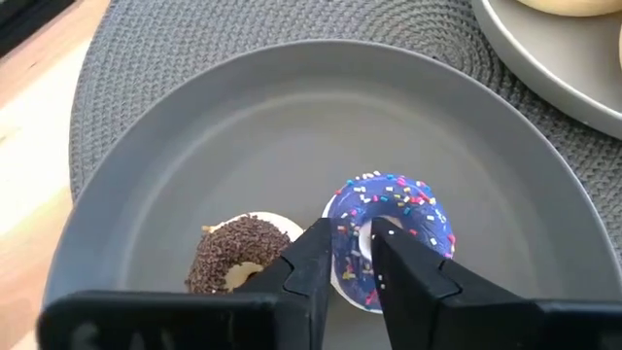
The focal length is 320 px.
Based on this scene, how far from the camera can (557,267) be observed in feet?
0.363

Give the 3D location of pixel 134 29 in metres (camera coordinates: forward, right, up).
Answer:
(0.175, -0.101, 0.084)

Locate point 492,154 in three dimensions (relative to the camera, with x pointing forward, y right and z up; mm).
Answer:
(125, 72, 10)

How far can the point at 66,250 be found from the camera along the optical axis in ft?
0.382

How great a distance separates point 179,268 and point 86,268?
3.4cm

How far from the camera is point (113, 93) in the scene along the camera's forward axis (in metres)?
0.162

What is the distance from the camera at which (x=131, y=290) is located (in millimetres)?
125

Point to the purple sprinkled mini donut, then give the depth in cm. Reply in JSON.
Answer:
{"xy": [408, 210], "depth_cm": 10.8}

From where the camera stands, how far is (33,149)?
157mm

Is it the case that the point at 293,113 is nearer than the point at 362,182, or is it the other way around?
the point at 362,182

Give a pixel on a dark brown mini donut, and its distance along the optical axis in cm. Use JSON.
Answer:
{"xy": [233, 250], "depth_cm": 10.7}

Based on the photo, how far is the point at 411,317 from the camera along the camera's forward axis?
6.3 centimetres

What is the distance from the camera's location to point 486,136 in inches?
4.95

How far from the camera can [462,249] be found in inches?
4.73

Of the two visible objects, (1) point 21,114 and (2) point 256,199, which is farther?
(1) point 21,114

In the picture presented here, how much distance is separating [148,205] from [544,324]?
5.50 inches

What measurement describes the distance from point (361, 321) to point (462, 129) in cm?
8.6

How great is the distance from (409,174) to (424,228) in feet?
0.104

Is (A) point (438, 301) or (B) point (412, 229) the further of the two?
(B) point (412, 229)
